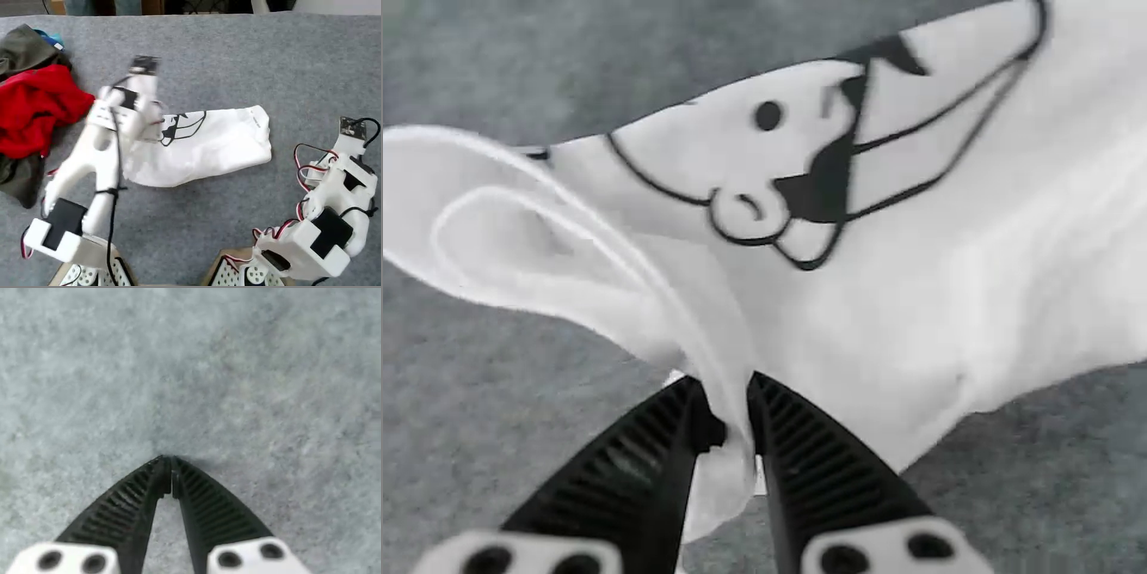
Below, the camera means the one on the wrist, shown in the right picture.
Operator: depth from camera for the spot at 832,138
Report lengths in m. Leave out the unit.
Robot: 0.174
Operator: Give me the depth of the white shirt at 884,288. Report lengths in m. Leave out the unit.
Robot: 0.182
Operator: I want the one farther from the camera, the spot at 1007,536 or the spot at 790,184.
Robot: spot at 1007,536
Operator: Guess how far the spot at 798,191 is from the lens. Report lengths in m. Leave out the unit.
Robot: 0.178
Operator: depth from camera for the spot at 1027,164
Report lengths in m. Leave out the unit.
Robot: 0.173
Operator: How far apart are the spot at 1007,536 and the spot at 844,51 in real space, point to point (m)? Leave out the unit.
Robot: 0.195
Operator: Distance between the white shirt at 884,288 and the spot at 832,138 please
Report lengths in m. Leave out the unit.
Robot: 0.052
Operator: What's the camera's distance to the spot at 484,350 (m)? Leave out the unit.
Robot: 0.195
